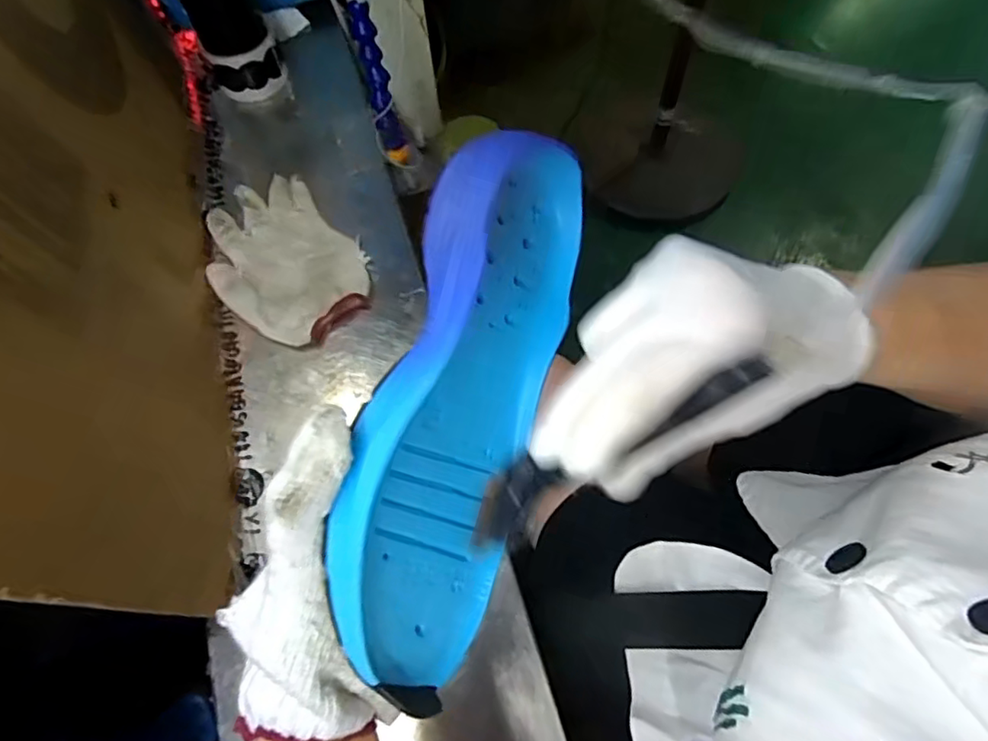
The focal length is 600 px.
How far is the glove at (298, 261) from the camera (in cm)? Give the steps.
Endpoints: (212, 208), (326, 336)
Real size ≈ 17.8 cm
Apparent size = √((326 - 212)² + (336 - 208)²) = 171 px
Distance = focal length × real size / apparent size = 600 × 17.8 / 171 = 62.5 cm
